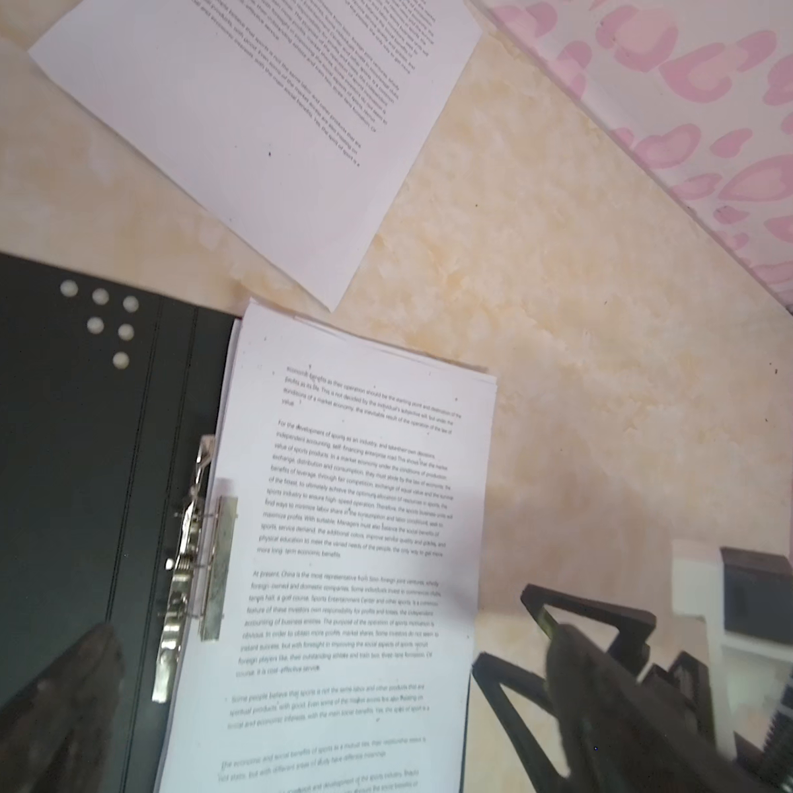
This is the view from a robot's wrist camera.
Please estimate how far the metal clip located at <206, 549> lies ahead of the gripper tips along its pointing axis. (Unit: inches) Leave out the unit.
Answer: 4.7
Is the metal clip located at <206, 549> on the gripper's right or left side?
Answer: left
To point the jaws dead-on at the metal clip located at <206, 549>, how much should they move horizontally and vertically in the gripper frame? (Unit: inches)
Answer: left by 2.5 and down by 3.5
